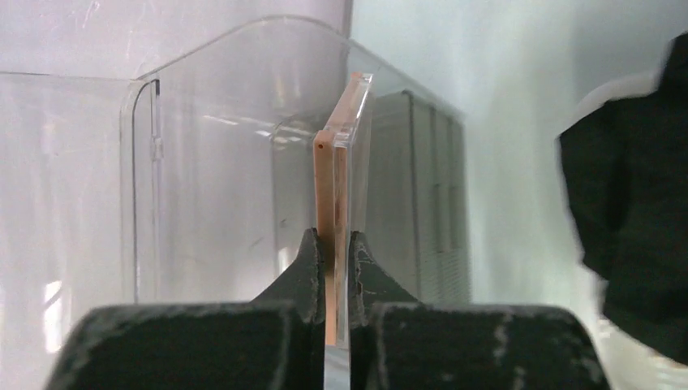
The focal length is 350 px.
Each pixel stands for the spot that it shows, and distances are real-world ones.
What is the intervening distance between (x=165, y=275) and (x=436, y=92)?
40.7cm

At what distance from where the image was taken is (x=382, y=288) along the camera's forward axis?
0.084 meters

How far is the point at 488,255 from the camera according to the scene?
428 millimetres

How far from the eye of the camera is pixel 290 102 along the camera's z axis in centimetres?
52.6

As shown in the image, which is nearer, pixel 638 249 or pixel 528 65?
pixel 638 249

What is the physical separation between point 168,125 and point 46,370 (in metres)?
0.256

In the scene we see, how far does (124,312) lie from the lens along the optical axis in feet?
0.111

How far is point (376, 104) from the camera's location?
1.104ft

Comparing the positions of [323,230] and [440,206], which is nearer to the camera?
[323,230]

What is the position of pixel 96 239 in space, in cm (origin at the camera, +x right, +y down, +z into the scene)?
(-24.2, 4.2, 33.4)

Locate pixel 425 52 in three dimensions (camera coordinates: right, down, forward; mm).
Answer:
(109, -198, 481)

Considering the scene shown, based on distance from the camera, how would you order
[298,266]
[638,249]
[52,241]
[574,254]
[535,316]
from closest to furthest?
[535,316]
[298,266]
[638,249]
[52,241]
[574,254]

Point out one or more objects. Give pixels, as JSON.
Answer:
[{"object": "clear acrylic organizer", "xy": [211, 162]}]

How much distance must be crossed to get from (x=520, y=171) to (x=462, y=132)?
8.7 cm

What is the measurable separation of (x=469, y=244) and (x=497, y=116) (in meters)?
0.162

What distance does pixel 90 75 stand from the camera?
0.320 m

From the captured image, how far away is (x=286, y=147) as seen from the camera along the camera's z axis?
46.4 centimetres

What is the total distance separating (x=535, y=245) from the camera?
1.309 ft
